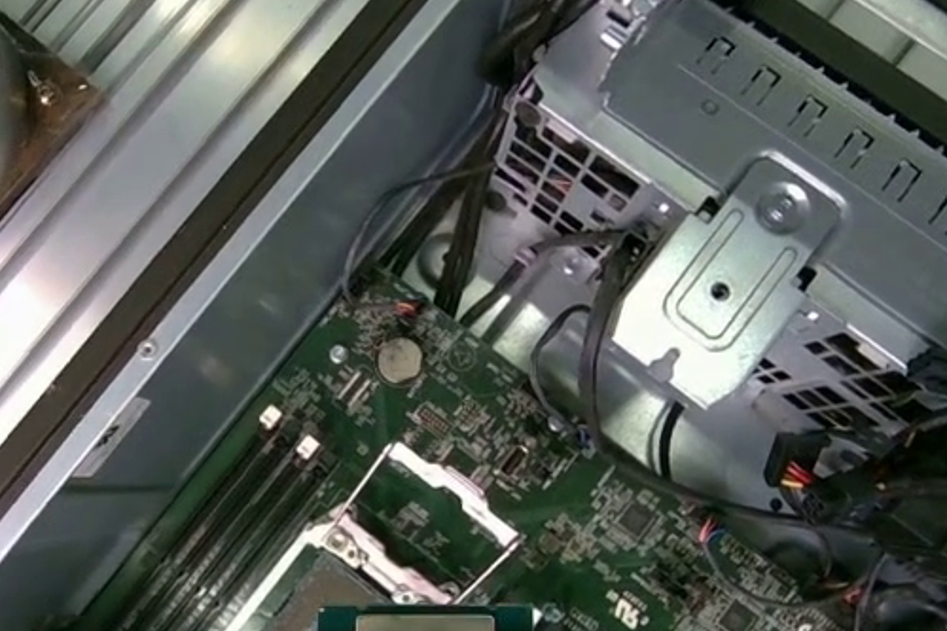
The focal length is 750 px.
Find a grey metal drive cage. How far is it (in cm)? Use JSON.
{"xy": [750, 290], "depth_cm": 25.0}
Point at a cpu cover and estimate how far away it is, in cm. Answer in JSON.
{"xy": [432, 493], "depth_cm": 32.7}
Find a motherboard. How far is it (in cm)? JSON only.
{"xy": [656, 575], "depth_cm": 31.9}
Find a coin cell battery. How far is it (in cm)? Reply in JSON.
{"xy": [404, 357], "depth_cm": 32.8}
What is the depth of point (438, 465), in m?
0.328
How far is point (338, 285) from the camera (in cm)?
33.0
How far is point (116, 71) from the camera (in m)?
0.380
